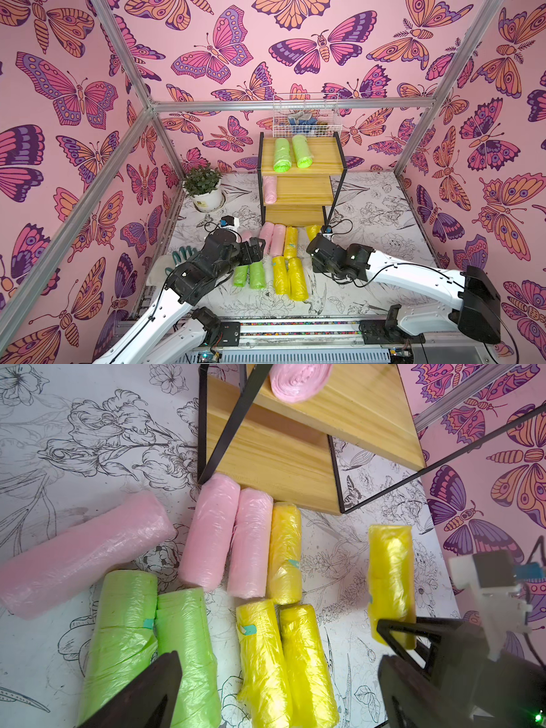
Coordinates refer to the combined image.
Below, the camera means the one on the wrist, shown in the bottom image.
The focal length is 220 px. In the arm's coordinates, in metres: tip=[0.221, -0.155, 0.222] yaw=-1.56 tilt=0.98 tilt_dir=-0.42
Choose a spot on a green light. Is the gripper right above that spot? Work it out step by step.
Green light: at (539, 718)
Spot straight below the gripper: (194, 649)
Error right in the picture: about 0.223 m
Error up in the picture: about -0.044 m
Picture right, in the arm's axes = (cos(yaw), sin(yaw)) = (cos(-1.56), sin(-1.56)) = (0.011, -1.000)
Picture up, in the arm's axes = (-sin(yaw), cos(yaw)) = (1.000, 0.011)
Move = error right * picture right + error up * picture up = 0.223 * (0.011, -1.000) + (-0.044) * (1.000, 0.011) = (-0.042, -0.223) m
Target = tip + move = (0.221, -0.155) + (-0.042, -0.223) = (0.179, -0.378) m
Length of the move = sqrt((-0.042)^2 + (-0.223)^2) = 0.227 m
Lined up (within 0.02 m)? 0.227 >= 0.02, so no
